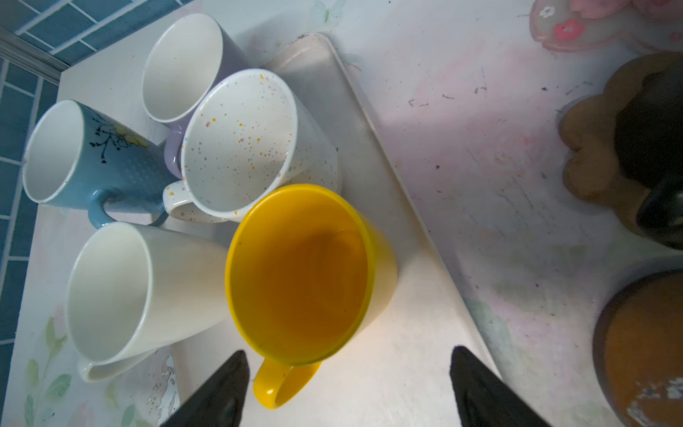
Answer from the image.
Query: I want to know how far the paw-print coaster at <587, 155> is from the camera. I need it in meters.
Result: 0.169 meters
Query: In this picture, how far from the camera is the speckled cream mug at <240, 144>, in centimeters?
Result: 19.1 centimeters
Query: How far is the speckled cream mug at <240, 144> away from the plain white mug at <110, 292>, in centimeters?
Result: 13.5 centimeters
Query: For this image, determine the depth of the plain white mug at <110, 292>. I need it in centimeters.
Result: 17.0 centimeters
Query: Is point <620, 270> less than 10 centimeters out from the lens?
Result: Nope
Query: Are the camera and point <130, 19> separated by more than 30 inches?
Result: Nope
